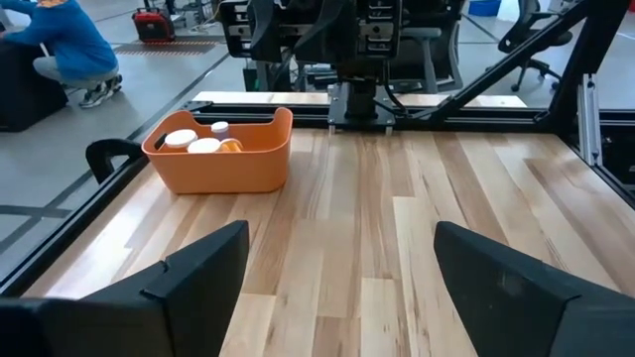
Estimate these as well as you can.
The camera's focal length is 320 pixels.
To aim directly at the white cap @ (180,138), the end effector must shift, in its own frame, down.
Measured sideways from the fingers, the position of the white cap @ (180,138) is 22 cm left.
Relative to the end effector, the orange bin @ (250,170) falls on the left.
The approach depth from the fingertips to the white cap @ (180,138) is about 37 cm.
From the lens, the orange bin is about 43 cm away.
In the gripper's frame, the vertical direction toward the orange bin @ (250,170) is down.
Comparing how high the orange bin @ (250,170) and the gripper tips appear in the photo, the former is higher.
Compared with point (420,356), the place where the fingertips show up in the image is higher.
